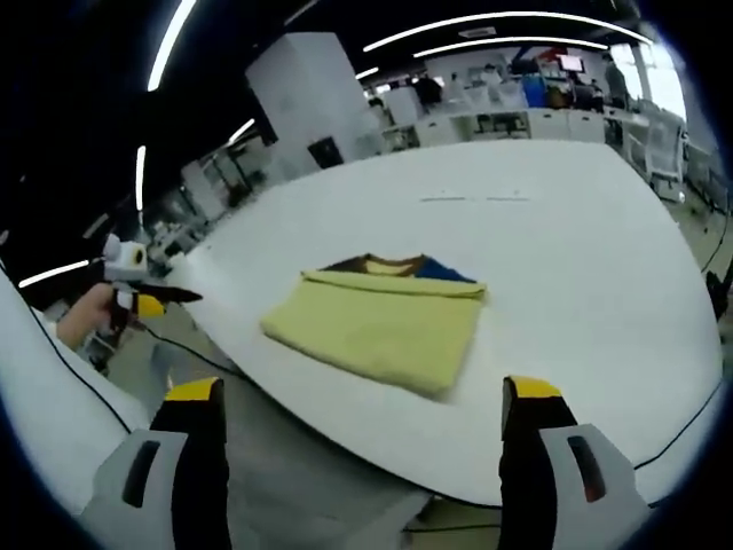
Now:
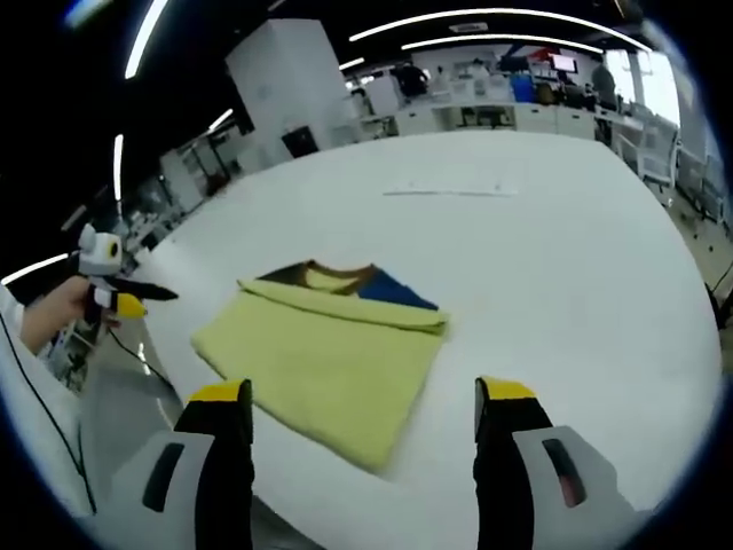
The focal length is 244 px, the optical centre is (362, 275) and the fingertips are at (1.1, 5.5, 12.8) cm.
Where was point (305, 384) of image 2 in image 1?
[378, 343]
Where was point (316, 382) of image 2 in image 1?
[388, 340]
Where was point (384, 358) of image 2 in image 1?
[440, 317]
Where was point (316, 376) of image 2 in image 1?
[387, 336]
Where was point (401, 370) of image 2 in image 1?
[454, 325]
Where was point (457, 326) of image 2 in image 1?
[493, 296]
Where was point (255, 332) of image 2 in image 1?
[327, 311]
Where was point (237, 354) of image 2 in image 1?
[310, 331]
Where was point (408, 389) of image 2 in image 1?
[460, 338]
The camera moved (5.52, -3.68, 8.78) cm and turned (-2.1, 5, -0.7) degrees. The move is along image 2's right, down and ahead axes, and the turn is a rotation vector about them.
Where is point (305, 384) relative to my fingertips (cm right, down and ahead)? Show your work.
In image 1: (378, 343)
Lens distortion: too large to triangulate
Estimated depth ≈ 23.6 cm
Right of the camera ≈ -6.1 cm
Down from the camera ≈ 11.5 cm
Offset = (right, down, depth) - fingertips = (-6.1, 11.5, 23.6) - (1.1, 5.5, 12.8) = (-7.2, 6.0, 10.8) cm
Is that point where the fingertips would close? no
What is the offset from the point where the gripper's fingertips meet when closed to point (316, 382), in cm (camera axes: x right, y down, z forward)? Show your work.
In image 1: (388, 340)
Lens distortion: too large to triangulate
Estimated depth ≈ 23.4 cm
Right of the camera ≈ -4.8 cm
Down from the camera ≈ 11.1 cm
Offset = (right, down, depth) - fingertips = (-4.8, 11.1, 23.4) - (1.1, 5.5, 12.8) = (-5.9, 5.6, 10.6) cm
Is that point where the fingertips would close? no
